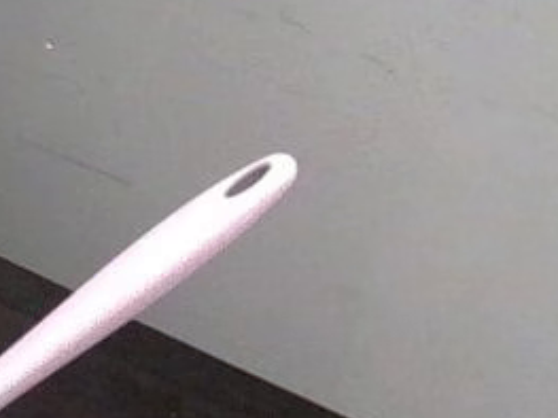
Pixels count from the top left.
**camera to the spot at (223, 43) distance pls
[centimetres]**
About 70.1 cm

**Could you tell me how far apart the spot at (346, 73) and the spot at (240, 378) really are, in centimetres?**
About 34.1 cm

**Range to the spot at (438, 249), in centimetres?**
About 72.0 cm

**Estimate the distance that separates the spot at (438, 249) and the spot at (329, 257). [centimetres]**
About 9.1 cm

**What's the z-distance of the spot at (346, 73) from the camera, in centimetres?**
About 69.1 cm

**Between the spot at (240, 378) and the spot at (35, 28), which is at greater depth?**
The spot at (35, 28)

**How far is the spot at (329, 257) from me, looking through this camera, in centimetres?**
About 73.9 cm

